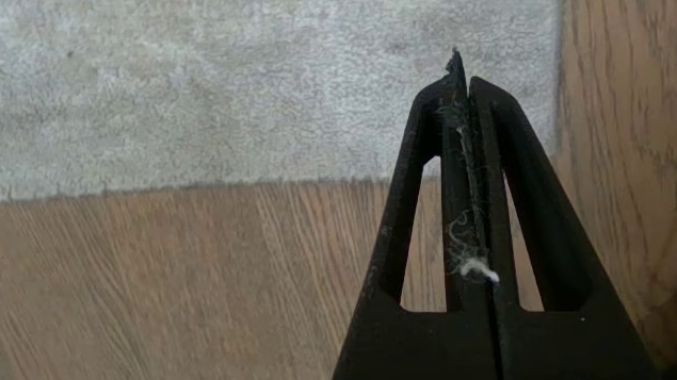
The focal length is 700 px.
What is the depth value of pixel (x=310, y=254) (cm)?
55cm
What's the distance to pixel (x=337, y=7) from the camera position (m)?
0.44m
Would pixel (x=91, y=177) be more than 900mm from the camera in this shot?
no
